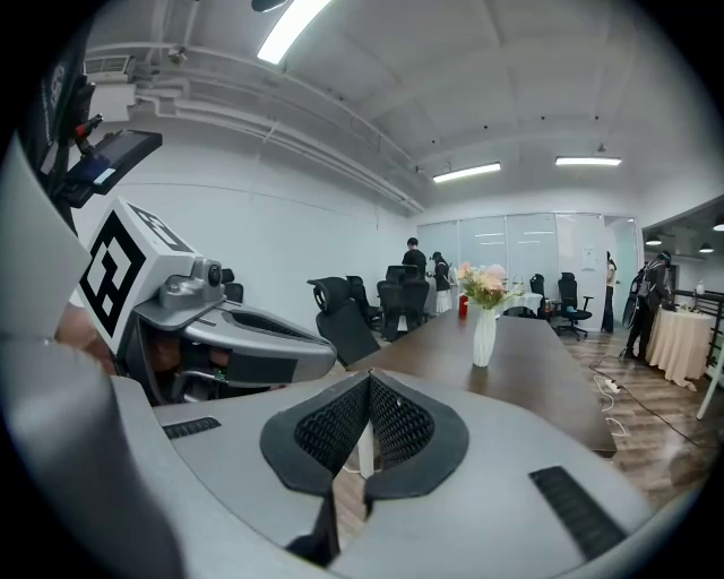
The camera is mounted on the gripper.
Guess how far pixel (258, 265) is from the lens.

192.8 cm.

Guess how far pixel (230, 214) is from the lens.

160.5 cm.

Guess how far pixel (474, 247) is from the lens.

349.5 cm.

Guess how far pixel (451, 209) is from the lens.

373.3 cm.

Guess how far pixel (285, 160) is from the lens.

201.0 cm.

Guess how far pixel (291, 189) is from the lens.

215.7 cm.

